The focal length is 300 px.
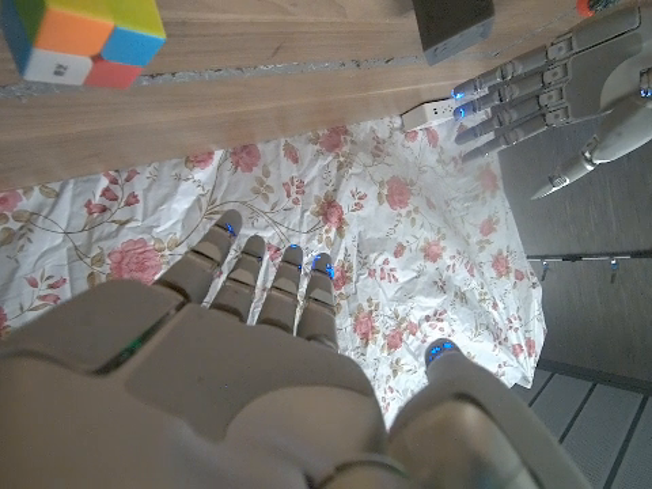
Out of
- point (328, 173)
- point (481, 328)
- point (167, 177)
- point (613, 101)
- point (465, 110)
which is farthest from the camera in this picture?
point (481, 328)

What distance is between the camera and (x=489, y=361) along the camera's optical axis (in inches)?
36.05

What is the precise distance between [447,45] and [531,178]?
2019mm

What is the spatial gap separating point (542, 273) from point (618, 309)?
1.247 feet

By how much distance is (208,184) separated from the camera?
1.774 ft

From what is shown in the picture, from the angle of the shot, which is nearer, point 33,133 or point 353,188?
point 33,133

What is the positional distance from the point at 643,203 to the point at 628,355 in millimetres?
860

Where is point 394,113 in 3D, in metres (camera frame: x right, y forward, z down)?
(0.167, 0.796, -0.304)

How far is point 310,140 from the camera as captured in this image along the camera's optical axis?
66.0cm

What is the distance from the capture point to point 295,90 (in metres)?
0.408

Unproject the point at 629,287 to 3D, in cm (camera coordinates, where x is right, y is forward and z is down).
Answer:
(164.1, 181.8, 22.0)

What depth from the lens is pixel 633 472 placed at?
1.606 meters

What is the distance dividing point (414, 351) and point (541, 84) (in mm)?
566

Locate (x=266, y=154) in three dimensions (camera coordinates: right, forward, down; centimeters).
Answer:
(-12.1, 60.0, -16.5)

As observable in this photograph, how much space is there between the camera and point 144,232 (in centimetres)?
47.2

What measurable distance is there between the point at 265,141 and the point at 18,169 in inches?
14.94

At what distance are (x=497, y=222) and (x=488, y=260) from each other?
118mm

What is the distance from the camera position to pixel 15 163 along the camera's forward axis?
12.23 inches

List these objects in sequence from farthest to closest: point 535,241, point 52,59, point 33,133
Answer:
point 535,241 > point 33,133 > point 52,59

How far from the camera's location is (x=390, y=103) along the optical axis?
2.222ft

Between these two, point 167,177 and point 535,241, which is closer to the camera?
point 167,177

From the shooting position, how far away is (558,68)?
1.154 feet
